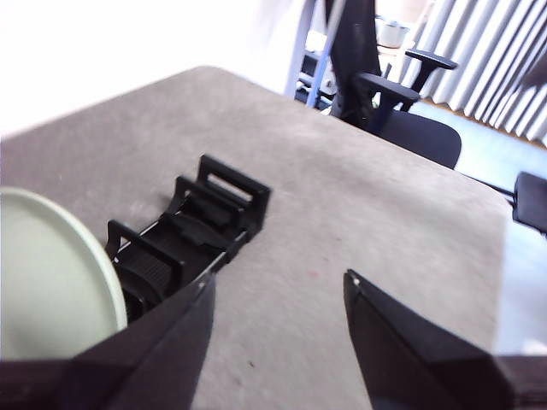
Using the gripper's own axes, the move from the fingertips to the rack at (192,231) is 0.118 m to the left, 0.145 m down and 0.364 m forward.
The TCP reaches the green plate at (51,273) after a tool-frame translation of 0.184 m to the left, 0.090 m down and 0.161 m forward.
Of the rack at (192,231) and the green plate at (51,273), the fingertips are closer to the green plate.
